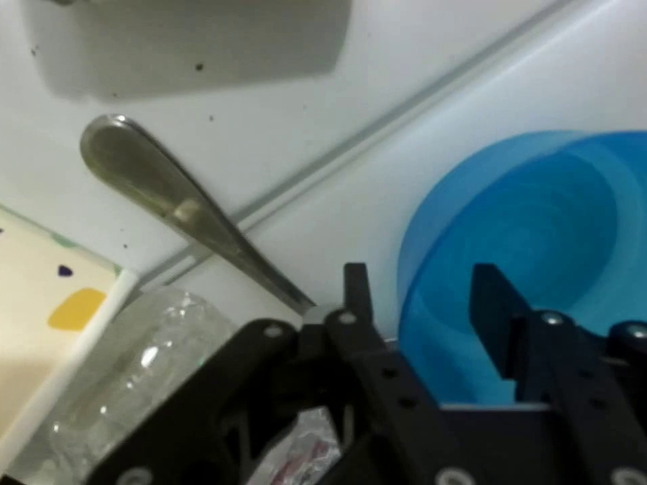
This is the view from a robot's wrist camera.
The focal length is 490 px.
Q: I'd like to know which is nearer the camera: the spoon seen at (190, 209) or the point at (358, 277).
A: the point at (358, 277)
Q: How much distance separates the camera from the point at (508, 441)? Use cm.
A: 8.7 centimetres
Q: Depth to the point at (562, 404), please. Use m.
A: 0.087 metres
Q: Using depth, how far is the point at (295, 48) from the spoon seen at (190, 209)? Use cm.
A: 6.8 centimetres
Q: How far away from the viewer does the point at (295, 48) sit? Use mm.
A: 165 millimetres
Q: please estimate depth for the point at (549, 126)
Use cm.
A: 18.9 centimetres
